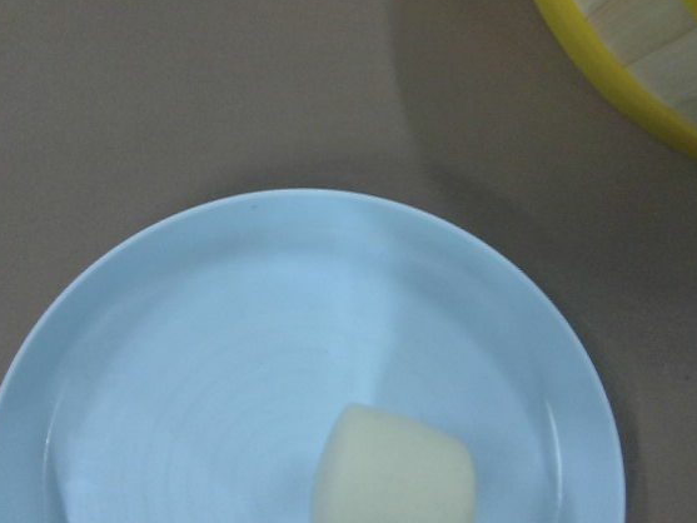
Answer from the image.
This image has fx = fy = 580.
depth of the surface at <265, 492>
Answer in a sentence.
I'd estimate 18.3 cm.
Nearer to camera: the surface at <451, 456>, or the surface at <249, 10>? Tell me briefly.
Looks like the surface at <451, 456>.
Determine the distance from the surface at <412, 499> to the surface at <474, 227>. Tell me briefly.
Close to 8.8 cm.
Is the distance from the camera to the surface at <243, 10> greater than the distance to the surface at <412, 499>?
Yes.
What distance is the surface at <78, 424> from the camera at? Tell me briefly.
17.7 cm or so.
